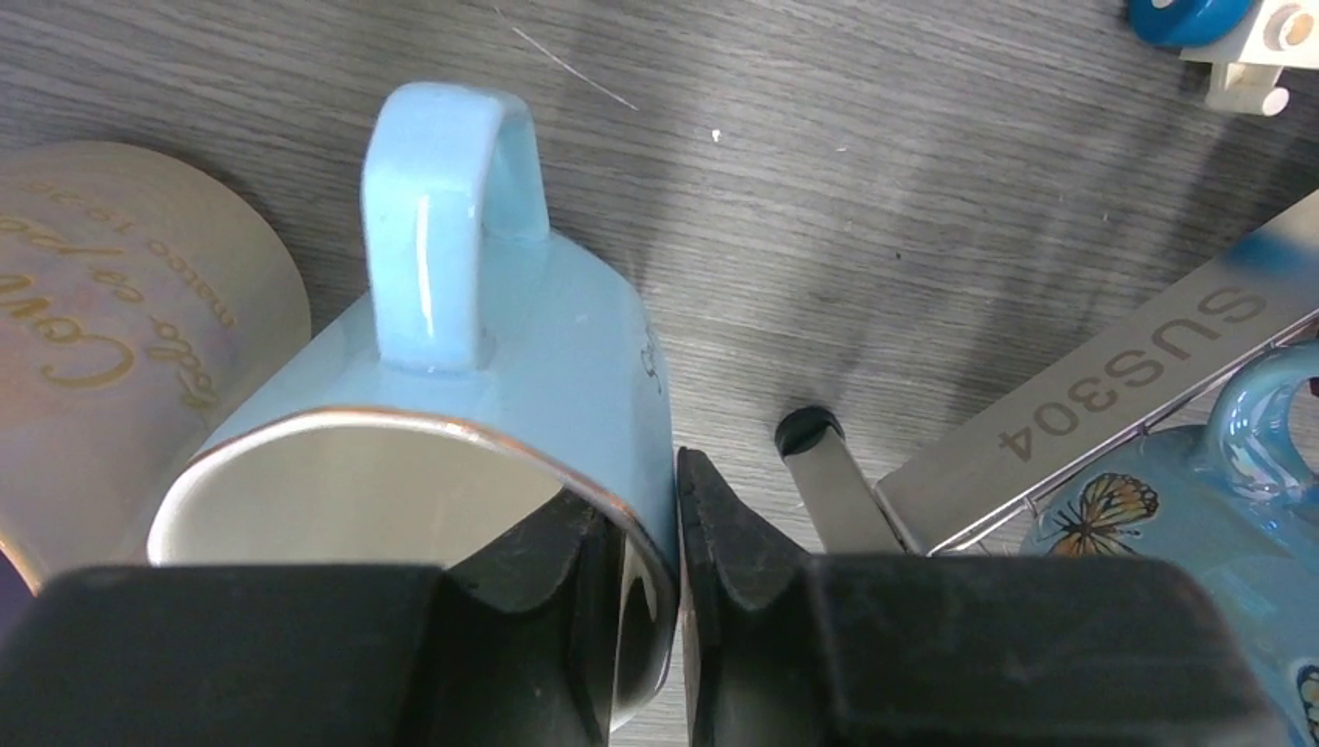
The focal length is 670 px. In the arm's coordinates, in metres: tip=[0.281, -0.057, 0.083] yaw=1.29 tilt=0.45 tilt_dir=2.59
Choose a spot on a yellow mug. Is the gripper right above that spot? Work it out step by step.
Yellow mug: pixel (153, 294)
Going straight down, the gripper lands at: (648, 458)
Gap right in the picture ≈ -0.096 m
Gap up in the picture ≈ 0.040 m
Picture right, in the arm's axes = (cos(yaw), sin(yaw)) = (cos(1.29), sin(1.29)) = (0.277, 0.961)
Picture up, in the arm's axes = (-sin(yaw), cos(yaw)) = (-0.961, 0.277)
Move = gap right · picture right + gap up · picture up = -0.096 · (0.277, 0.961) + 0.040 · (-0.961, 0.277) = (-0.065, -0.081) m
Target = tip + move = (0.281, -0.057) + (-0.065, -0.081) = (0.216, -0.138) m
Distance to move = √((-0.065)² + (-0.081)²) = 0.104 m
Lined up (within 0.02 m)? 0.104 ≥ 0.02, so no
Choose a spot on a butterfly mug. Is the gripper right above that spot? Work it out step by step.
Butterfly mug: pixel (1196, 498)
Going straight down, the gripper lands at: (648, 458)
Gap right in the picture ≈ 0.135 m
Gap up in the picture ≈ -0.017 m
Picture right, in the arm's axes = (cos(yaw), sin(yaw)) = (cos(1.29), sin(1.29)) = (0.277, 0.961)
Picture up, in the arm's axes = (-sin(yaw), cos(yaw)) = (-0.961, 0.277)
Move = gap right · picture right + gap up · picture up = 0.135 · (0.277, 0.961) + (-0.017) · (-0.961, 0.277) = (0.054, 0.125) m
Target = tip + move = (0.281, -0.057) + (0.054, 0.125) = (0.335, 0.068) m
Distance to move = √(0.054² + 0.125²) = 0.136 m
Lined up (within 0.02 m)? 0.136 ≥ 0.02, so no
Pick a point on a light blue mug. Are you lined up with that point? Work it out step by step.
Light blue mug: pixel (468, 400)
Going straight down, the gripper lands at: (648, 458)
Gap right in the picture ≈ -0.029 m
Gap up in the picture ≈ 0.037 m
Picture right, in the arm's axes = (cos(yaw), sin(yaw)) = (cos(1.29), sin(1.29)) = (0.277, 0.961)
Picture up, in the arm's axes = (-sin(yaw), cos(yaw)) = (-0.961, 0.277)
Move = gap right · picture right + gap up · picture up = -0.029 · (0.277, 0.961) + 0.037 · (-0.961, 0.277) = (-0.044, -0.018) m
Target = tip + move = (0.281, -0.057) + (-0.044, -0.018) = (0.237, -0.075) m
Distance to move = √((-0.044)² + (-0.018)²) = 0.048 m
Lined up (within 0.02 m)? 0.048 ≥ 0.02, so no
